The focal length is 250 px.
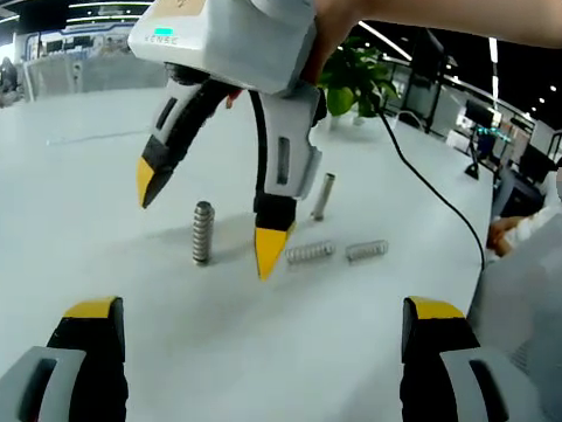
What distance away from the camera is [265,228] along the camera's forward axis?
157 millimetres

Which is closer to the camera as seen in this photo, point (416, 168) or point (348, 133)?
point (416, 168)

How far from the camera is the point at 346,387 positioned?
0.449 feet

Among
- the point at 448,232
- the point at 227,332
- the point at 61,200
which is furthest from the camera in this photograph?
the point at 448,232

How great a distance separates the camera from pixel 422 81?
4551mm

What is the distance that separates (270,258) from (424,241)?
0.875 feet

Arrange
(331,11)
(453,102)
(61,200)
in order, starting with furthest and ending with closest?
(453,102) → (61,200) → (331,11)

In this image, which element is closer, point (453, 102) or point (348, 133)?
point (348, 133)

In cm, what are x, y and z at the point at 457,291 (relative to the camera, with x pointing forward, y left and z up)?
(23.7, -22.0, -10.3)

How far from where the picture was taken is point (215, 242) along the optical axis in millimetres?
232

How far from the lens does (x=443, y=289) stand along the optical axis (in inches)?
9.37

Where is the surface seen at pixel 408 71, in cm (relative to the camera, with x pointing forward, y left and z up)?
(475.3, -320.5, 327.9)

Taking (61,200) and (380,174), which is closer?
(61,200)

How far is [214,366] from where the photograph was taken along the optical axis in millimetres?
134

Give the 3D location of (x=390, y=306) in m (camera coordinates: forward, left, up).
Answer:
(0.207, -0.106, -0.092)

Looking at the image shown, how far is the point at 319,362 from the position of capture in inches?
5.98

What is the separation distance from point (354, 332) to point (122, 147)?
0.43 metres

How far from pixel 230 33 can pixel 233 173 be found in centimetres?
29.2

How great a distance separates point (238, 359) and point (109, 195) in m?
0.24

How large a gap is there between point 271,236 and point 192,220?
128 millimetres

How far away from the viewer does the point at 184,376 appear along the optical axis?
0.398 feet

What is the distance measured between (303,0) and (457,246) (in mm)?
403

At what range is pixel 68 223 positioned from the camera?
187 mm
